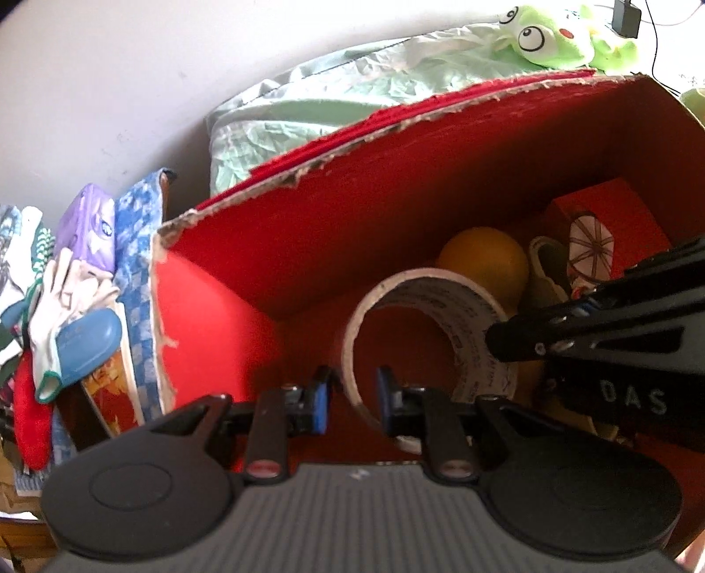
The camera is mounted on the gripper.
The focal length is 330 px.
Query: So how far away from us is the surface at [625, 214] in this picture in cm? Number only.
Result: 16.7
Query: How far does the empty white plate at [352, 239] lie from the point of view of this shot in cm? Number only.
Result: not in view
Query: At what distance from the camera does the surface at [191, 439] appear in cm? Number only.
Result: 6.5
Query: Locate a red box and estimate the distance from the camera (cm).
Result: [308, 247], 16.7 centimeters
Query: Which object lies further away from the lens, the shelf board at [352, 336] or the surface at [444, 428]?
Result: not in the image
